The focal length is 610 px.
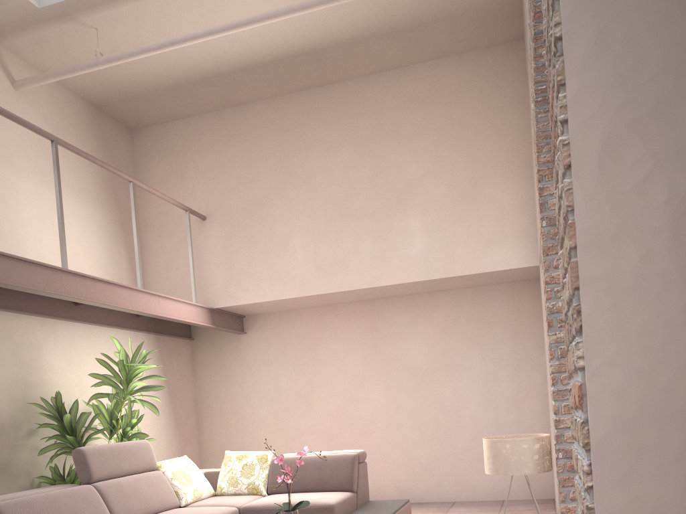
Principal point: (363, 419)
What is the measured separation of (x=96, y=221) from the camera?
5.95m

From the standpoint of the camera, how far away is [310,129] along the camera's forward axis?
603 cm

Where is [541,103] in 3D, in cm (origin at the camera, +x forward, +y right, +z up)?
(281, 82, 146)

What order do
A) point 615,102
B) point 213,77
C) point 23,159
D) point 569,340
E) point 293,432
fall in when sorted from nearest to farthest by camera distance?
point 615,102
point 569,340
point 23,159
point 213,77
point 293,432

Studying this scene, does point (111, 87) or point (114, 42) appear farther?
point (111, 87)

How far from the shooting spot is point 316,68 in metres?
5.66

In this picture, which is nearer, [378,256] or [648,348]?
[648,348]

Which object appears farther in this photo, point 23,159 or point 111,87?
point 111,87

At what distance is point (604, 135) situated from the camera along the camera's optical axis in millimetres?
1112

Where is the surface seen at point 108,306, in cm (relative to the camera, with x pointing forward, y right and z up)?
(484, -204, 90)

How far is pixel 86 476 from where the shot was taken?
4.17 m

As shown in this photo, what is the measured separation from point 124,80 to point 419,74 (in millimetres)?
2739

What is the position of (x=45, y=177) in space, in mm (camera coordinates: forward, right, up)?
(5346, -2803, 2133)

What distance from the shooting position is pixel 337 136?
234 inches

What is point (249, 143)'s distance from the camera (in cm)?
621

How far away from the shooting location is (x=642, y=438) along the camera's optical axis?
1.11 metres

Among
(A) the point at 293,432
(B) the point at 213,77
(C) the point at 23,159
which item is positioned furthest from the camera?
(A) the point at 293,432

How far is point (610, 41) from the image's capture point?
3.62 ft

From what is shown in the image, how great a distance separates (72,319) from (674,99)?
17.4ft

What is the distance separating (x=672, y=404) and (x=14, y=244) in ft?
17.6

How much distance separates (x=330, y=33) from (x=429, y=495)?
444 cm

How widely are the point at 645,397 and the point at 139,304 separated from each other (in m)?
4.86

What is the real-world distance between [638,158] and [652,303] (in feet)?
0.86
